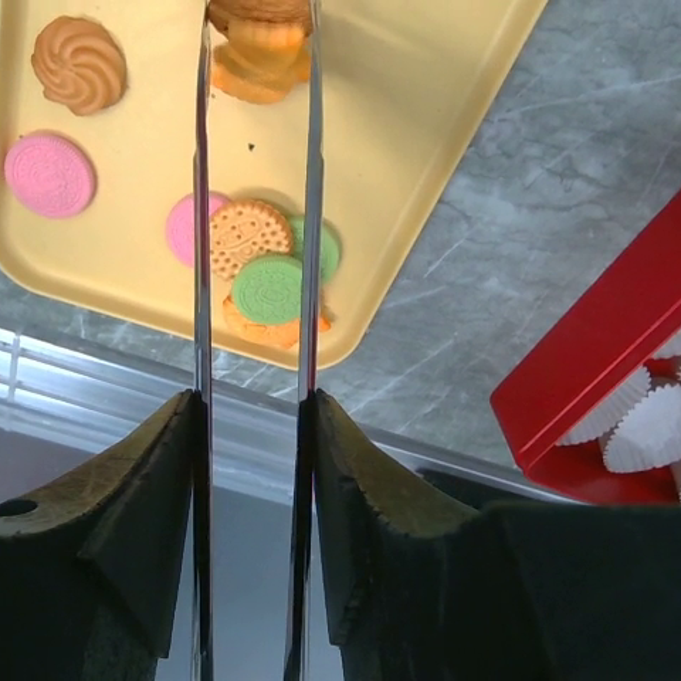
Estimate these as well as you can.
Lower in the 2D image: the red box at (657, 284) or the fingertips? The fingertips.
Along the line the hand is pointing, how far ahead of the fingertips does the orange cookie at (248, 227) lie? Around 5.7 inches.
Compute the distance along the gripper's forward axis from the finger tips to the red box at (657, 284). Around 4.8 inches.
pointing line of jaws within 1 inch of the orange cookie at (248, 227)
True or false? False.
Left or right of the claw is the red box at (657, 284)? Right.
